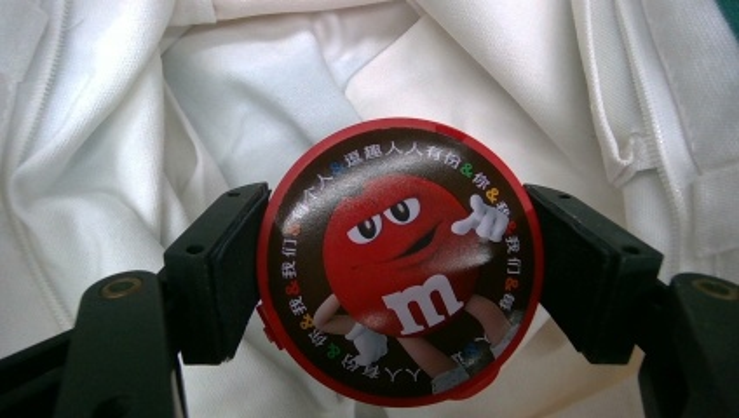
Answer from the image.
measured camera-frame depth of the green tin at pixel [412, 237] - not in the image
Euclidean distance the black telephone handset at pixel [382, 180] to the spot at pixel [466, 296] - not found
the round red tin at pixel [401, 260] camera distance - 81 millimeters
